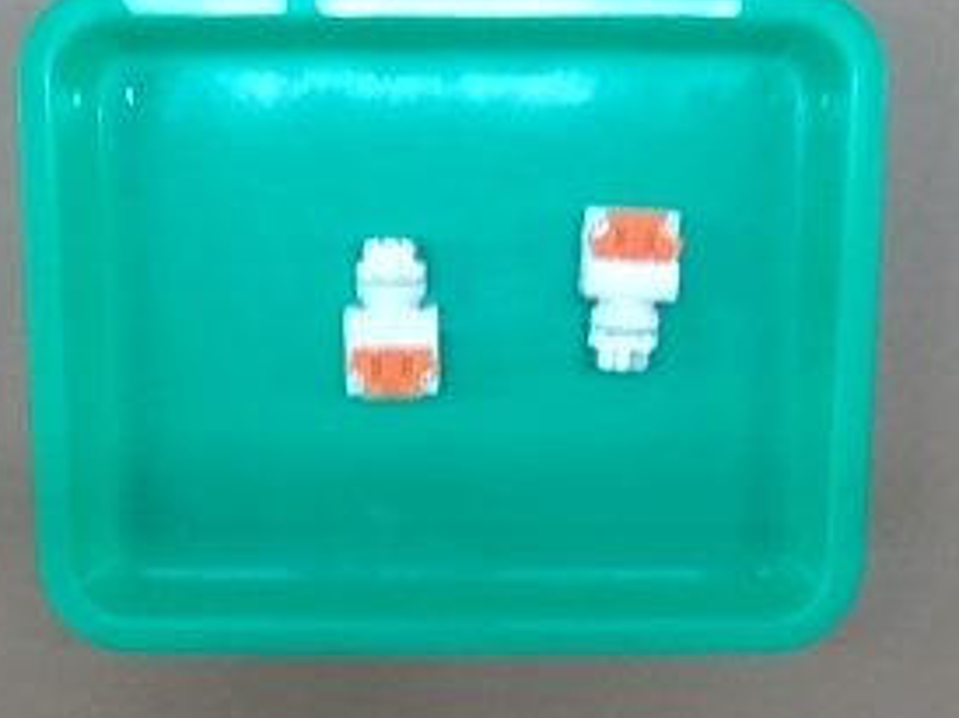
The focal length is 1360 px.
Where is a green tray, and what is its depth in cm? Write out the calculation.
Pixel: (222, 131)
Opposite edges: (29, 318), (873, 318)
Span in the image = 873 - 29 = 844 px
Actual span ≈ 32.9 cm
Depth = focal length · actual span / span in the image = 1360 · 32.9 / 844 = 53.0 cm
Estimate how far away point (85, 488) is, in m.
0.548
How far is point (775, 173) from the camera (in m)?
0.549
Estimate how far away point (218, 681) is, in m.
0.581
